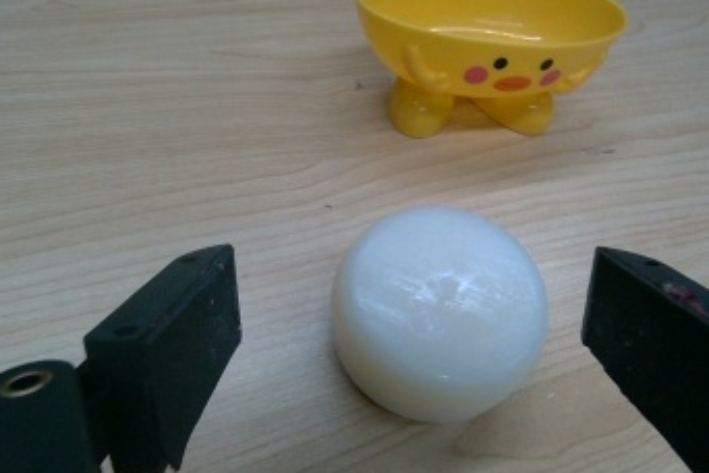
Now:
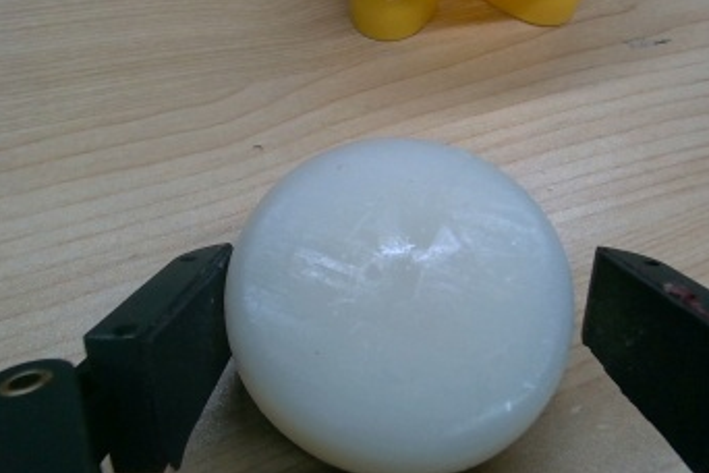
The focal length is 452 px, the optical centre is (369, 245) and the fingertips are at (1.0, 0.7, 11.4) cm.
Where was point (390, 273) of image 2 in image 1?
[441, 284]
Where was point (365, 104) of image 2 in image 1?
[403, 181]
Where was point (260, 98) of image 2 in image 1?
[327, 172]
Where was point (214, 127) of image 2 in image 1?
[296, 190]
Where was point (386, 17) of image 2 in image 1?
[417, 120]
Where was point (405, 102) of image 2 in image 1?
[430, 182]
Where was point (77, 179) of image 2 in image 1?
[201, 220]
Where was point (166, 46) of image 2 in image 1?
[259, 131]
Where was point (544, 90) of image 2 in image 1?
[527, 179]
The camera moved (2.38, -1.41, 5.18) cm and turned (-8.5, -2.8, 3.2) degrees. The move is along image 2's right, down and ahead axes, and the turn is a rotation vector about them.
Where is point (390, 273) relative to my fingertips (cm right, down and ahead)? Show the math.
In image 1: (441, 284)
Lens distortion: small
With the camera's turn undone = (441, 284) rotated by (8.5, 2.8, -3.2) degrees = (464, 212)
Shift in x = 464 - 390 = 74 px
Pixels from centre = 464 - 369 = 95 px
Depth = (focal length · move right - pixels from centre · move ahead) / shift = (452 · 2.38 - 95 · 5.18) / 74 = (1075.76 - 492.1) / 74 = 583.66 / 74 = 7.9 cm
Right of the camera = (x - centre x) · depth / focal length = (390 - 369) · 7.9 / 452 = 0.4 cm
Down from the camera = (y - centre y) · depth / focal length = (273 - 245) · 7.9 / 452 = 0.5 cm
Offset = (right, down, depth) - fingertips = (0.4, 0.5, 7.9) - (1.0, 0.7, 11.4) = (-0.6, -0.2, -3.5) cm
Is that point where the fingertips would close? maybe
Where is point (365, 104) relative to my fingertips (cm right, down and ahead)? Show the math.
In image 1: (403, 181)
Lens distortion: small
With the camera's turn undone = (403, 181) rotated by (8.5, 2.8, -3.2) degrees = (421, 108)
Shift in x = 421 - 365 = 56 px
Pixels from centre = 421 - 369 = 52 px
Depth = (focal length · move right - pixels from centre · move ahead) / shift = (452 · 2.38 - 52 · 5.18) / 56 = (1075.76 - 269.36) / 56 = 806.4 / 56 = 14.4 cm
Right of the camera = (x - centre x) · depth / focal length = (365 - 369) · 14.4 / 452 = -0.1 cm
Down from the camera = (y - centre y) · depth / focal length = (104 - 245) · 14.4 / 452 = -4.5 cm
Offset = (right, down, depth) - fingertips = (-0.1, -4.5, 14.4) - (1.0, 0.7, 11.4) = (-1.1, -5.2, 3.0) cm
Is that point where the fingertips would close? no
